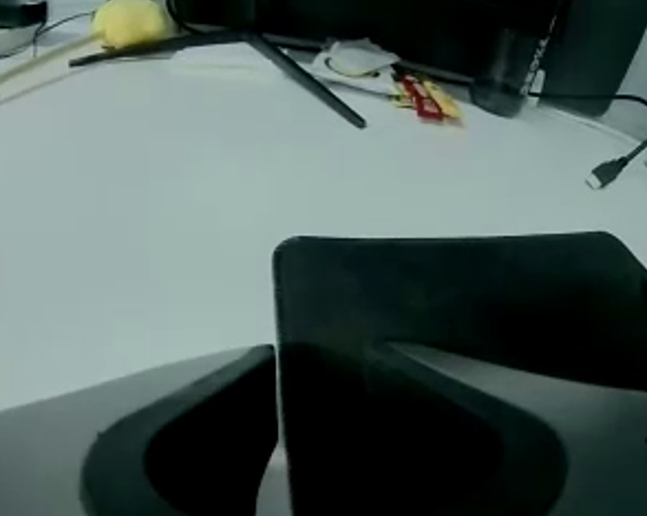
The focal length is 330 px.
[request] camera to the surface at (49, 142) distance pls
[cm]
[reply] 18.4 cm.
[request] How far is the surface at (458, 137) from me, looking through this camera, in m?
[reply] 0.283 m.
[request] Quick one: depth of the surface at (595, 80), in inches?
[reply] 13.8 in.
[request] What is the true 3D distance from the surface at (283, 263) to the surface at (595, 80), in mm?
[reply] 517 mm.
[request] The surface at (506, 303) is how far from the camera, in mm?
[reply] 157 mm.
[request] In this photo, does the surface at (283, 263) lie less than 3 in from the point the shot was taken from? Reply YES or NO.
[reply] NO.
